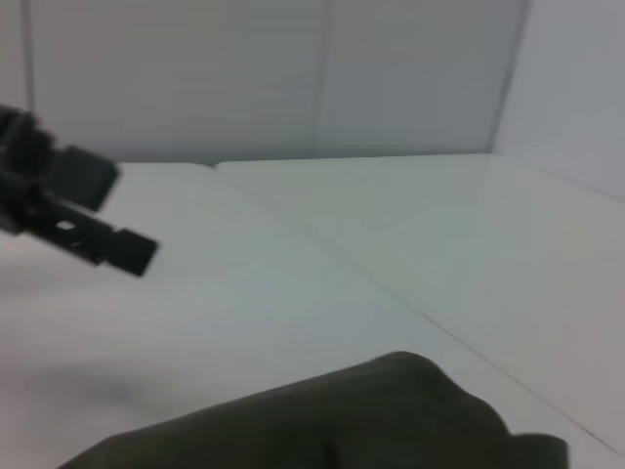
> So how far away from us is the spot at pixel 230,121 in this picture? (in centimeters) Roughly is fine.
82
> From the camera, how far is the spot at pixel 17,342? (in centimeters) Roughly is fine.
37
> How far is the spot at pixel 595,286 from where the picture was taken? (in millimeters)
606
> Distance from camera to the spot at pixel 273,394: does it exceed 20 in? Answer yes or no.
No.
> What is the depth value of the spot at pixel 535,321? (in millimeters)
512
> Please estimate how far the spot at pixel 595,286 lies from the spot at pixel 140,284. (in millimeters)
444
